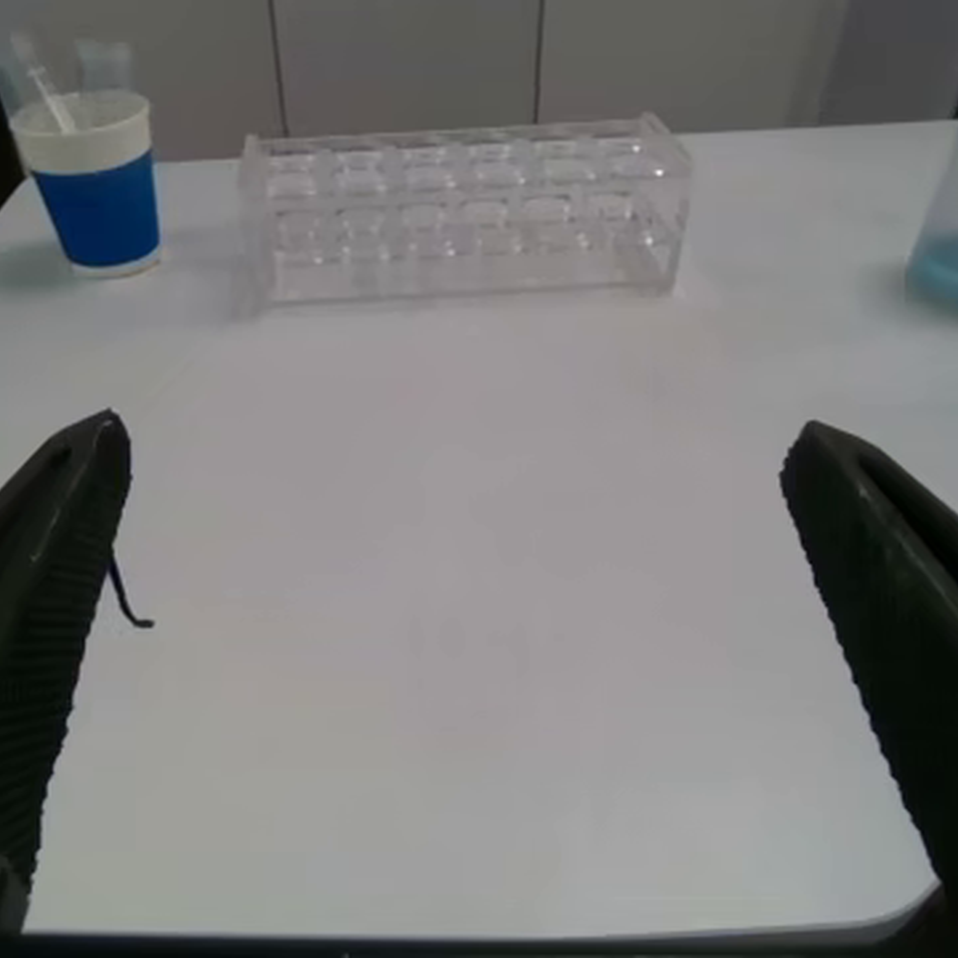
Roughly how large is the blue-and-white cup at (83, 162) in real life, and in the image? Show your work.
Real size ≈ 10.6 cm
Endpoints: (77, 93), (94, 276)
Size in the image = √((94 - 77)² + (276 - 93)²) = 184 px
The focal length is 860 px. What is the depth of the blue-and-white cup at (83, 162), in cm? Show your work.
Distance from the camera = focal length · real size / size in the image = 860 · 10.6 / 184 = 49.5 cm
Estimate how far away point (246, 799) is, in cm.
26.4
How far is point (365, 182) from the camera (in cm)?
46.1
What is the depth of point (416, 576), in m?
0.329
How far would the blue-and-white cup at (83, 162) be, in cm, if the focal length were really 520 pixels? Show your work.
Distance from the camera = focal length · real size / size in the image = 520 · 10.6 / 184 = 30.0 cm
